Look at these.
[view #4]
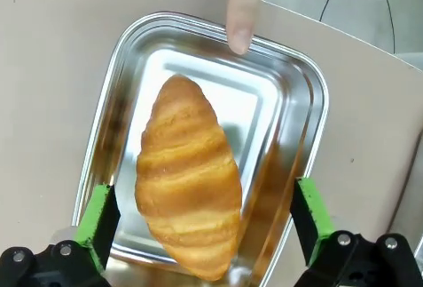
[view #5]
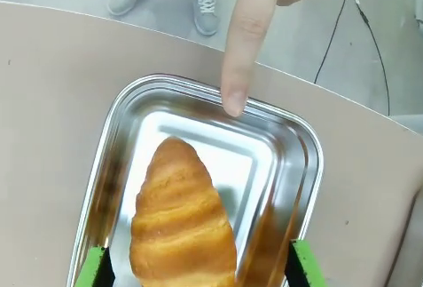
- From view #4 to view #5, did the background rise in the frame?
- No
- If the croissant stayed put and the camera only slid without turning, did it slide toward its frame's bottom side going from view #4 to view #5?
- No
